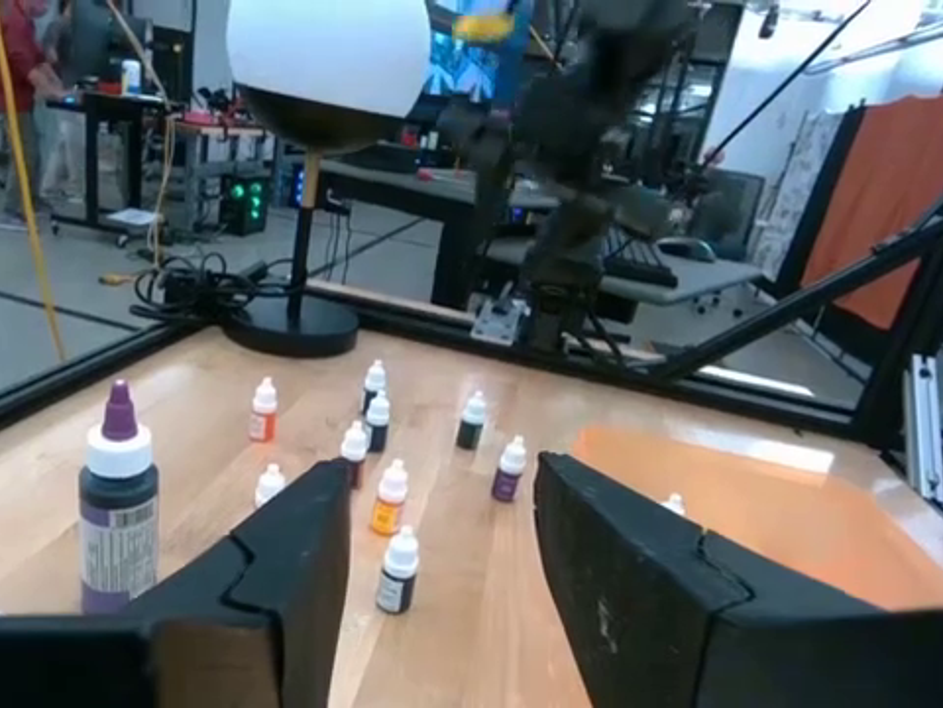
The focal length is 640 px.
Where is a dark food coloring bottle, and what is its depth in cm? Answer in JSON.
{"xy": [511, 469], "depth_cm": 45.4}
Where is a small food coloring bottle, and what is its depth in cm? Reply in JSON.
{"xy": [393, 488], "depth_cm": 39.6}
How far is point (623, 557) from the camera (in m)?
0.07
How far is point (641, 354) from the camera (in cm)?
78.3
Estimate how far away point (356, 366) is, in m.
0.67
